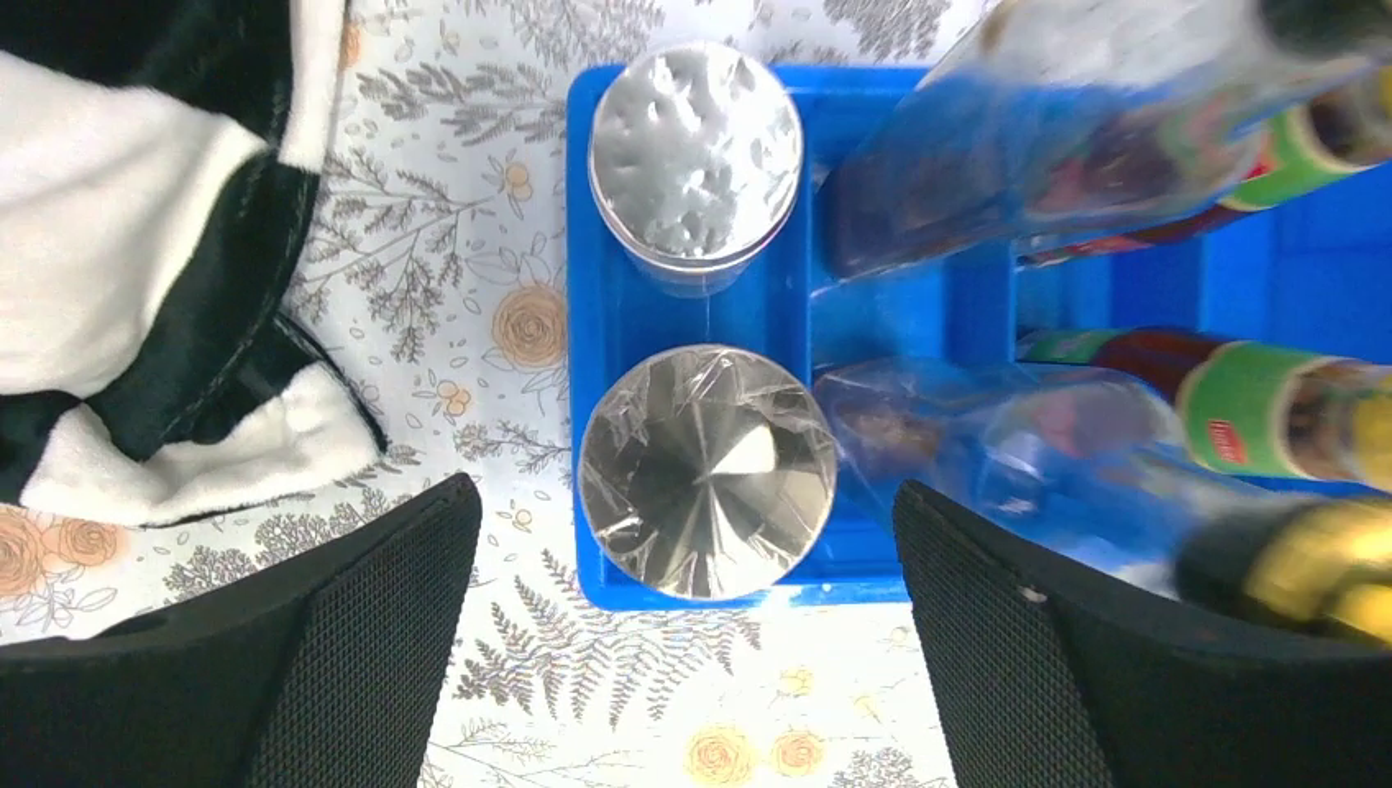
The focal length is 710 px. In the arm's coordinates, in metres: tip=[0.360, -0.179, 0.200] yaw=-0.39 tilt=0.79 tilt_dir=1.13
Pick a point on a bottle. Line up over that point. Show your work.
Bottle: at (1282, 409)
Spot straight below the gripper: (684, 464)
Gap right in the image ≈ 0.159 m
Gap up in the image ≈ 0.015 m
Image right, in the arm's axes = (cos(yaw), sin(yaw)) = (cos(-0.39), sin(-0.39)) = (0.925, -0.380)
Image up, in the arm's axes = (-sin(yaw), cos(yaw)) = (0.380, 0.925)
Move = gap right × image right + gap up × image up = 0.159 × (0.925, -0.380) + 0.015 × (0.380, 0.925) = (0.153, -0.047) m
New position = tip + move = (0.360, -0.179) + (0.153, -0.047) = (0.513, -0.226) m
Length of the move = √(0.153² + (-0.047)²) = 0.160 m
Already lined up (within 0.02 m)? 0.160 ≥ 0.02, so no
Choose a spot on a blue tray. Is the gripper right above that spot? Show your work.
Blue tray: at (1240, 278)
Spot straight below the gripper: (684, 464)
Gap right in the image ≈ 0.280 m
Gap up in the image ≈ 0.065 m
Image right, in the arm's axes = (cos(yaw), sin(yaw)) = (cos(-0.39), sin(-0.39)) = (0.925, -0.380)
Image up, in the arm's axes = (-sin(yaw), cos(yaw)) = (0.380, 0.925)
Move = gap right × image right + gap up × image up = 0.280 × (0.925, -0.380) + 0.065 × (0.380, 0.925) = (0.284, -0.046) m
New position = tip + move = (0.360, -0.179) + (0.284, -0.046) = (0.644, -0.225) m
Length of the move = √(0.284² + (-0.046)²) = 0.288 m
Lined up (within 0.02 m)? 0.288 ≥ 0.02, so no
